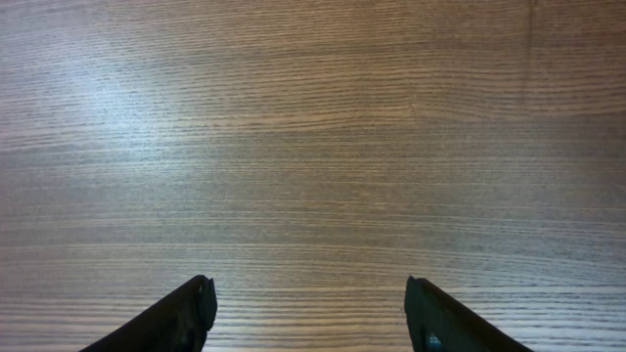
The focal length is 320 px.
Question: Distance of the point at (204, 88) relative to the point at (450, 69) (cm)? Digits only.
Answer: 17.3

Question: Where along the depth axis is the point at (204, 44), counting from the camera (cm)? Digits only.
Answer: 22.7

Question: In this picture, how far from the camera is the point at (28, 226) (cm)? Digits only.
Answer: 25.5

